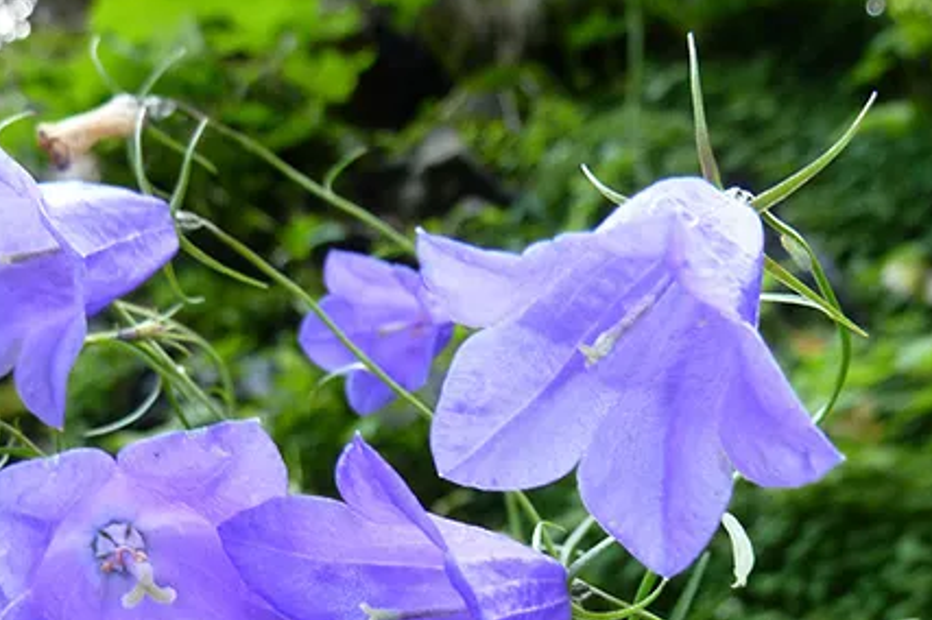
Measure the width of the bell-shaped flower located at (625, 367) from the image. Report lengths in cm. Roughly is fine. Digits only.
3
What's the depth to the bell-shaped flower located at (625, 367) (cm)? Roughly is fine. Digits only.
13
